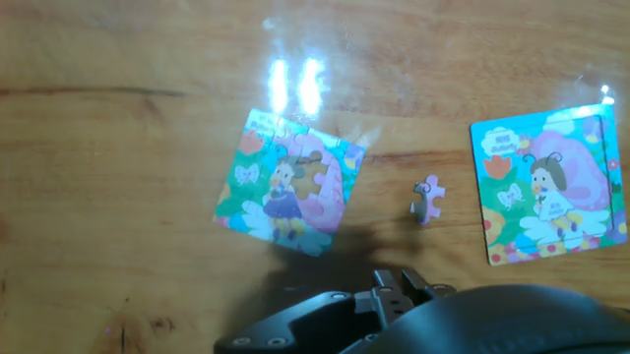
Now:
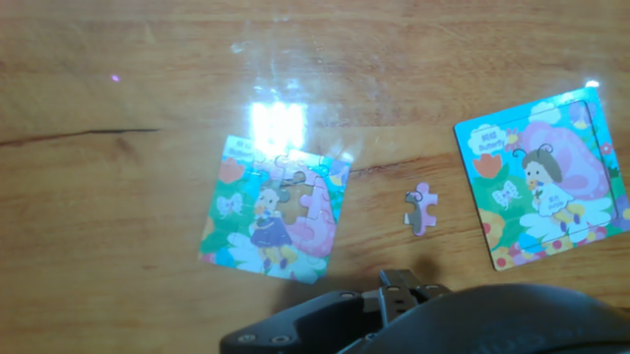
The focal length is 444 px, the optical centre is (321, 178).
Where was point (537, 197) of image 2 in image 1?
[540, 202]
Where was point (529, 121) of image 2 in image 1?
[543, 129]
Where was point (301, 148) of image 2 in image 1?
[320, 129]
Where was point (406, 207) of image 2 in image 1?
[413, 197]
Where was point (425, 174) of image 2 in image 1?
[436, 167]
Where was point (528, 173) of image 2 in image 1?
[534, 178]
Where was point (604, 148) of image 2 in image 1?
[611, 164]
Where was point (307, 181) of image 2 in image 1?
[323, 160]
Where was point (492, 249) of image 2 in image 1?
[489, 245]
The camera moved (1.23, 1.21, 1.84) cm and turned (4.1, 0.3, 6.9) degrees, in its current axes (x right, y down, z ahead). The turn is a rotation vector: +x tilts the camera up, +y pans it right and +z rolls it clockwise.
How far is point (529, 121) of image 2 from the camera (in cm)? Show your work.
Match in image 1: (543, 129)
Lens distortion: small
Without the rotation = (543, 129) rotated by (-4.1, -0.3, -6.9) degrees = (533, 135)
Shift in y = 135 - 121 = 14 px
Pixels from centre = 135 - 178 = -43 px
Depth = (focal length × move down - pixels from centre × move ahead) / shift = (444 × 1.21 - (-43) × 1.84) / 14 = (537.24 - (-79.12)) / 14 = 616.36 / 14 = 44.0 cm
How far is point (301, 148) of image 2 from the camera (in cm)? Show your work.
Match in image 1: (320, 129)
Lens distortion: small
Without the rotation = (320, 129) rotated by (-4.1, -0.3, -6.9) degrees = (314, 161)
Shift in x = 314 - 301 = 13 px
Pixels from centre = 314 - 321 = -7 px
Depth = (focal length × move right - pixels from centre × move ahead) / shift = (444 × 1.23 - (-7) × 1.84) / 13 = (546.12 - (-12.88)) / 13 = 559 / 13 = 43.0 cm
